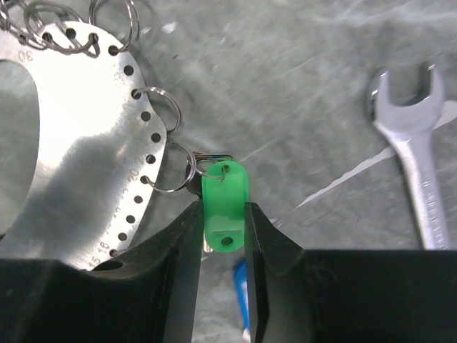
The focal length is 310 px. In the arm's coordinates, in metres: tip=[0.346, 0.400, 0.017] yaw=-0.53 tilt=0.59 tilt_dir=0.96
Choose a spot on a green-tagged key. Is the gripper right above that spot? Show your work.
Green-tagged key: pixel (226, 185)
Where the gripper would land: (225, 208)
Error right in the picture ≈ 0.000 m
Error up in the picture ≈ 0.015 m
Picture right, in the arm's axes = (cos(yaw), sin(yaw)) = (cos(-0.53), sin(-0.53)) = (0.863, -0.506)
Picture up, in the arm's axes = (-sin(yaw), cos(yaw)) = (0.506, 0.863)
Move = error right × picture right + error up × picture up = 0.000 × (0.863, -0.506) + 0.015 × (0.506, 0.863) = (0.008, 0.013) m
New position = tip + move = (0.346, 0.400) + (0.008, 0.013) = (0.354, 0.413) m
Length of the move = √(0.008² + 0.013²) = 0.015 m
Lined up (within 0.02 m)? 0.015 < 0.02, so yes
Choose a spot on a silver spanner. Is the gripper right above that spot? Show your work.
Silver spanner: pixel (404, 123)
Where the gripper would land: (225, 208)
Error right in the picture ≈ 0.083 m
Error up in the picture ≈ 0.040 m
Picture right, in the arm's axes = (cos(yaw), sin(yaw)) = (cos(-0.53), sin(-0.53)) = (0.863, -0.506)
Picture up, in the arm's axes = (-sin(yaw), cos(yaw)) = (0.506, 0.863)
Move = error right × picture right + error up × picture up = 0.083 × (0.863, -0.506) + 0.040 × (0.506, 0.863) = (0.092, -0.007) m
New position = tip + move = (0.346, 0.400) + (0.092, -0.007) = (0.438, 0.393) m
Length of the move = √(0.092² + (-0.007)²) = 0.092 m
Lined up (within 0.02 m)? 0.092 ≥ 0.02, so no
